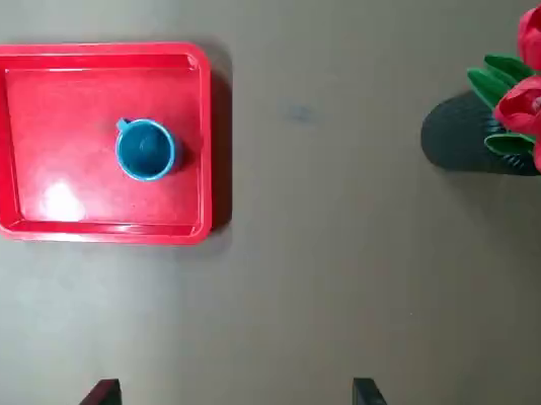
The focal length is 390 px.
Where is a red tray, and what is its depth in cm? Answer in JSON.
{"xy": [50, 101], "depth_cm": 55.4}
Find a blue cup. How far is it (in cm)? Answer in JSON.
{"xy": [146, 147], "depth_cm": 54.4}
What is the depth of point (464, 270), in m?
0.553
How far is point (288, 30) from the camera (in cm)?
50.9
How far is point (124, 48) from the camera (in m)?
0.499
